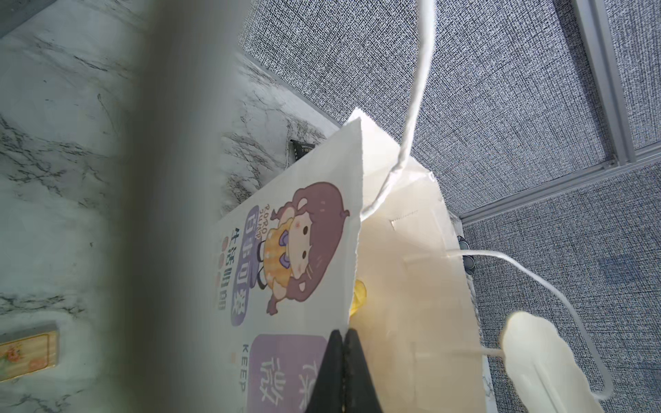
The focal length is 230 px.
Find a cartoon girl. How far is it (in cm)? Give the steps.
Position in the image: (299, 245)
Opposite edges: (272, 314), (323, 182)
Size in pixels = sqrt((323 - 272)**2 + (314 - 182)**2) = 142 px
Real size ~ 8.0 cm
Depth = focal length * real size / size in pixels = 230 * 8.0 / 142 = 13.0 cm
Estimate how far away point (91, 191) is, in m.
0.256
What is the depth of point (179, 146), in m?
0.331
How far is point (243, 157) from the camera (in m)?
0.392
